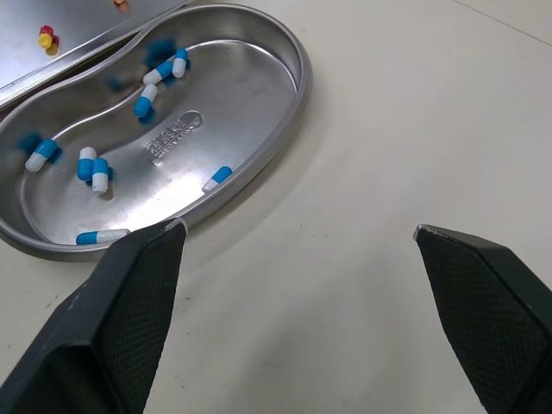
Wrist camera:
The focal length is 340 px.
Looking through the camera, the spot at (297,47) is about 18.2 cm away.
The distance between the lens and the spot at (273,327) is 13.7 cm.
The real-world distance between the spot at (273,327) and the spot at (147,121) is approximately 13.4 cm.
